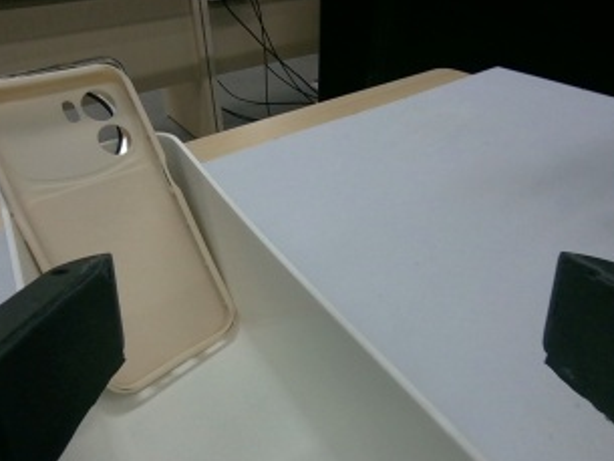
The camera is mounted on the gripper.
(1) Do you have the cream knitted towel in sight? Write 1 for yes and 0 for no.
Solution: 0
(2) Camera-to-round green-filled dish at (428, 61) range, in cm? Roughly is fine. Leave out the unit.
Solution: Round green-filled dish not visible.
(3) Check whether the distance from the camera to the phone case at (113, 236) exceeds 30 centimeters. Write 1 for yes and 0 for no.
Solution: 0
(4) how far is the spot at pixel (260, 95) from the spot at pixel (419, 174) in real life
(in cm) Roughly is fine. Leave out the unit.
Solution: 196
